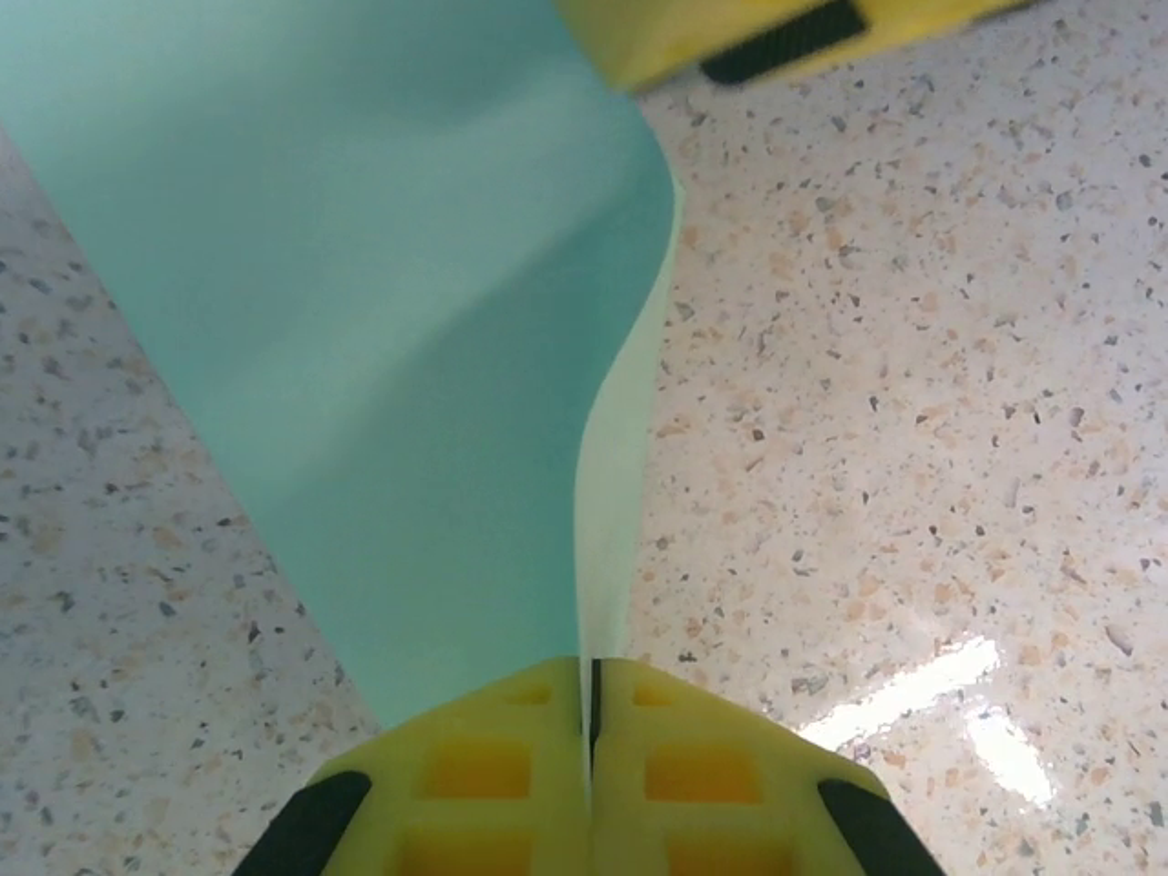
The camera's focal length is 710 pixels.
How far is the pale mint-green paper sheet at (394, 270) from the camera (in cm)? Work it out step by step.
Actual size: about 9.7 cm
Edges: (181, 404), (638, 117)
Apparent size = sqrt((638 - 181)^2 + (404 - 117)^2) = 540 px
Distance = focal length * actual size / apparent size = 710 * 9.7 / 540 = 12.8 cm
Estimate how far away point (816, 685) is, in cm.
12.3
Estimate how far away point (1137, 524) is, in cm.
12.7
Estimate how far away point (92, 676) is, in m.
0.120
